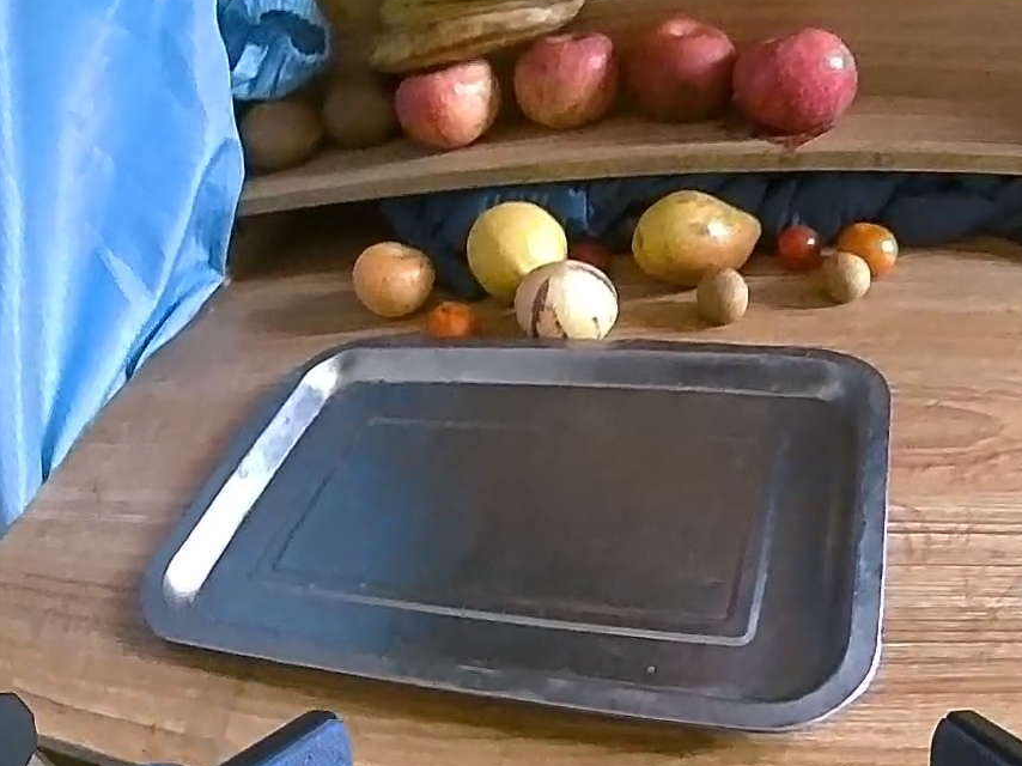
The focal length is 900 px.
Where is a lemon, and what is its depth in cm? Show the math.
Pixel: (515, 249)
Edge pixels: (472, 274), (550, 216)
Apparent size = sqrt((550 - 472)^2 + (274 - 216)^2) = 97 px
Real size: about 5.4 cm
Distance from the camera = focal length * real size / apparent size = 900 * 5.4 / 97 = 50.1 cm
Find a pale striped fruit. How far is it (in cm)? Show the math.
Pixel: (566, 299)
Edge pixels: (513, 299), (616, 299)
Apparent size = 616 - 513 = 103 px
Real size: about 5.2 cm
Distance from the camera = focal length * real size / apparent size = 900 * 5.2 / 103 = 45.4 cm
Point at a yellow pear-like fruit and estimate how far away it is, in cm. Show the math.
Pixel: (694, 237)
Edge pixels: (640, 217), (741, 266)
Apparent size = sqrt((741 - 640)^2 + (266 - 217)^2) = 112 px
Real size: about 6.1 cm
Distance from the camera = focal length * real size / apparent size = 900 * 6.1 / 112 = 49.0 cm
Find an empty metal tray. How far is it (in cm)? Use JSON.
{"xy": [877, 518], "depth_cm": 32.6}
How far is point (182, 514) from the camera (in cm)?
40.2
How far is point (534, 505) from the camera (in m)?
0.38
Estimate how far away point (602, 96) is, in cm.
49.7
